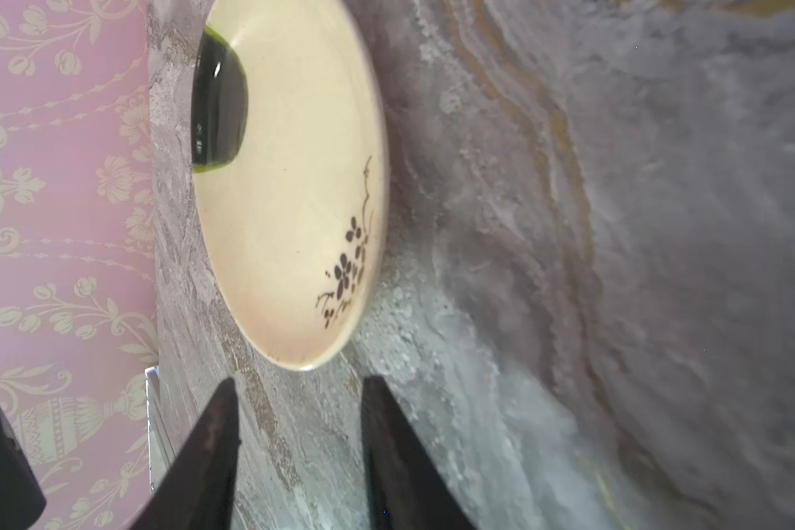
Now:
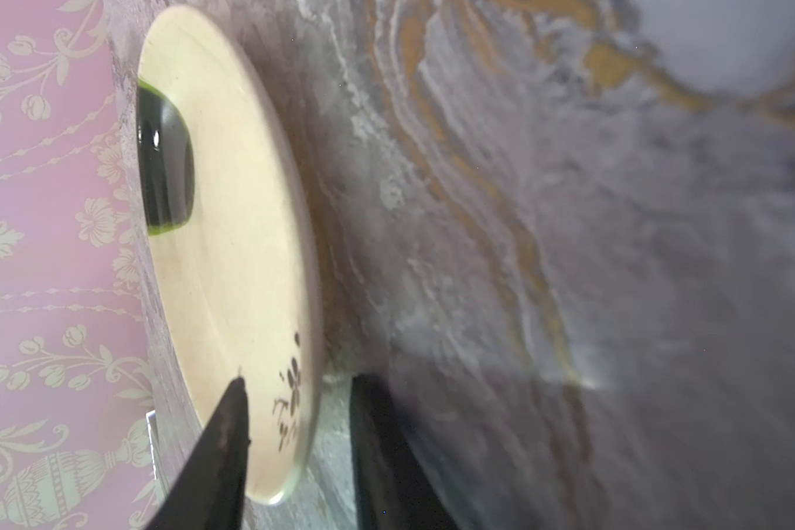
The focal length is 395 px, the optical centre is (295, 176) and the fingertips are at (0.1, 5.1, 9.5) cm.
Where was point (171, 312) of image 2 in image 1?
[210, 241]
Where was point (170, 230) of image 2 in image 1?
[214, 169]
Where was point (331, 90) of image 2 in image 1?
[403, 26]
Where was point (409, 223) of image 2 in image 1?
[464, 121]
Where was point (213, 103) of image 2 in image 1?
[281, 46]
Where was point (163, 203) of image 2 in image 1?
[212, 143]
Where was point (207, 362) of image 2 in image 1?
[245, 281]
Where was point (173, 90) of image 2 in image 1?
[236, 38]
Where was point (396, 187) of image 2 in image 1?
[455, 95]
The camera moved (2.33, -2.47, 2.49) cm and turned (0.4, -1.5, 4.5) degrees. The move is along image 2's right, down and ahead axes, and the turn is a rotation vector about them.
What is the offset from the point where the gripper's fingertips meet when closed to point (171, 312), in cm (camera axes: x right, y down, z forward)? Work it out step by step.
Match in image 1: (210, 241)
Lens distortion: small
Without the rotation = (210, 241) rotated by (-0.4, 1.5, -4.5) degrees = (226, 250)
Disparity in y = 250 - 312 = -62 px
Pixels from centre = 250 - 176 = 74 px
Depth = (focal length * move down - pixels from centre * move ahead) / disparity = (395 * (-2.47) - 74 * 2.49) / (-62) = (-975.65 - 184.26) / (-62) = -1159.91 / (-62) = 18.7 cm
Right of the camera ~ -5.9 cm
Down from the camera ~ 6.0 cm
From the fingertips = (right, down, depth) - fingertips = (-5.9, 6.0, 18.7) - (0.1, 5.1, 9.5) = (-6.0, 0.9, 9.2) cm
Between the fingers? no
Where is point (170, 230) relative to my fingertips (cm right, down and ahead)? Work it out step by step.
Match in image 1: (214, 169)
Lens distortion: small
Without the rotation = (214, 169) rotated by (-0.4, 1.5, -4.5) degrees = (225, 178)
Disparity in x = 225 - 170 = 55 px
Pixels from centre = 225 - 295 = -70 px
Depth = (focal length * move right - pixels from centre * move ahead) / disparity = (395 * 2.33 - (-70) * 2.49) / 55 = (920.35 - (-174.3)) / 55 = 1094.65 / 55 = 19.9 cm
Right of the camera = (x - centre x) * depth / focal length = (170 - 295) * 19.9 / 395 = -6.3 cm
Down from the camera = (y - centre y) * depth / focal length = (230 - 176) * 19.9 / 395 = 2.7 cm
From the fingertips = (right, down, depth) - fingertips = (-6.3, 2.7, 19.9) - (0.1, 5.1, 9.5) = (-6.4, -2.4, 10.4) cm
Between the fingers? no
